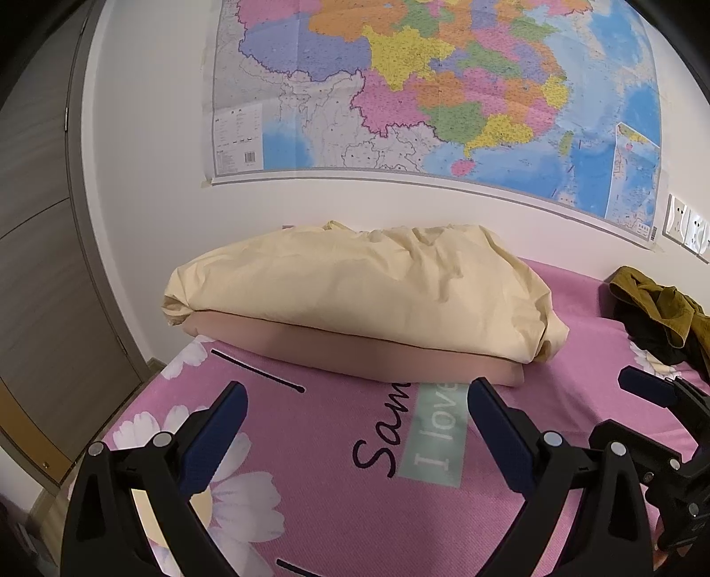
distance camera the pink bedsheet seen at (355, 488) -> 152 mm
Quick one: the point at (187, 404) or the large map seen at (443, 89), which is farther out from the camera? -> the large map seen at (443, 89)
Compute the depth of the tan pillow seen at (377, 355) in camera coordinates. -> 234 mm
depth of the point at (221, 101) relative to the cream pillow seen at (355, 289), how much more -> 161 mm
Which is farther out, the point at (174, 362) or the point at (385, 105)? -> the point at (385, 105)
Between the point at (530, 264) and the point at (175, 373), which is nearer the lens? -> the point at (175, 373)
Give me the range from the camera to the point at (373, 67). -> 315 mm
